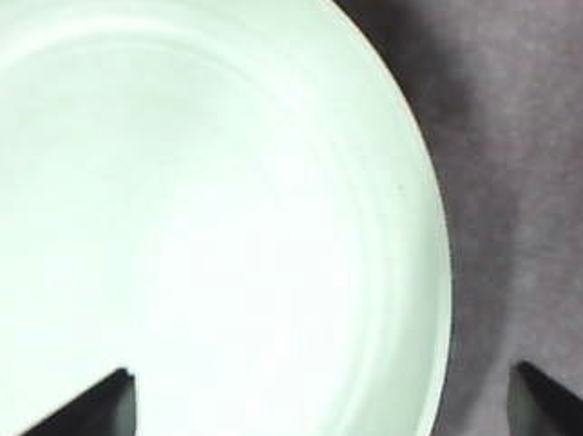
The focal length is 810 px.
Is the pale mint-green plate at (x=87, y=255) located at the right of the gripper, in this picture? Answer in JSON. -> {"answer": false}
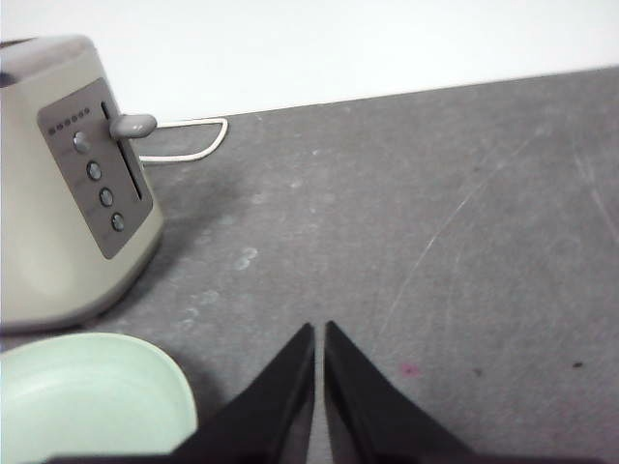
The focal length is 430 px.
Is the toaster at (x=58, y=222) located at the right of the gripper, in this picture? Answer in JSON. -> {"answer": false}
